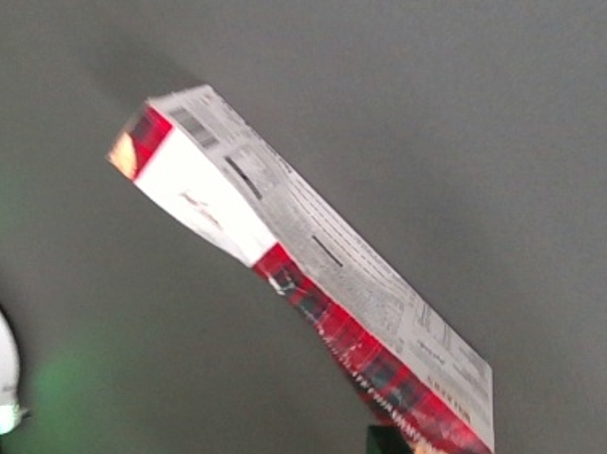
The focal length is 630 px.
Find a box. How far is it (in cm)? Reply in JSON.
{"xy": [309, 269], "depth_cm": 30.2}
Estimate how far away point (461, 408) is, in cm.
30.7
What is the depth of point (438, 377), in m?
0.314
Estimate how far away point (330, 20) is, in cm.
33.1
